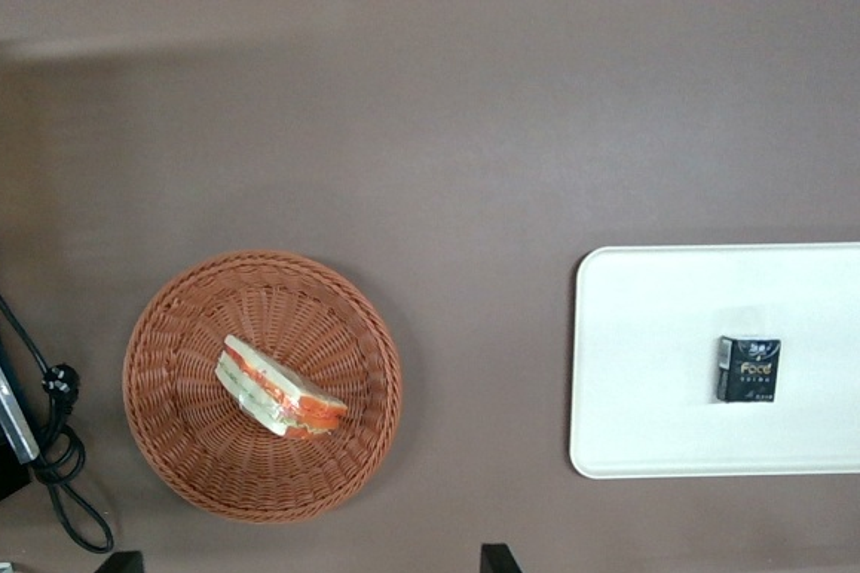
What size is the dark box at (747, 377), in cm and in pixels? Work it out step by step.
Physical span ≈ 6.9 cm
Edge pixels: (746, 401), (750, 339)
Span in the image = √((750 − 746)² + (401 − 339)²) = 62 px
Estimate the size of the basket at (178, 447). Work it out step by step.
Physical span ≈ 29.0 cm
Edge pixels: (124, 386), (401, 386)
Span in the image = 401 − 124 = 277 px
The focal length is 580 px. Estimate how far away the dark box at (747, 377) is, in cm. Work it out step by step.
Depth = focal length × physical span ÷ span in the image = 580 × 6.9 ÷ 62 = 64.5 cm
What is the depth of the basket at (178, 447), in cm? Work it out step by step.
Depth = focal length × physical span ÷ span in the image = 580 × 29.0 ÷ 277 = 60.7 cm
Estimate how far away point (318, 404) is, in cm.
56.1
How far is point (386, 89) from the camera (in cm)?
60.3
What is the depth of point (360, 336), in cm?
62.4
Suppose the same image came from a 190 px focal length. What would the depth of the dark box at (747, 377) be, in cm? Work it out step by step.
Depth = focal length × physical span ÷ span in the image = 190 × 6.9 ÷ 62 = 21.1 cm
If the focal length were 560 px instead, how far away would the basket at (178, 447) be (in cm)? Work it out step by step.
Depth = focal length × physical span ÷ span in the image = 560 × 29.0 ÷ 277 = 58.6 cm
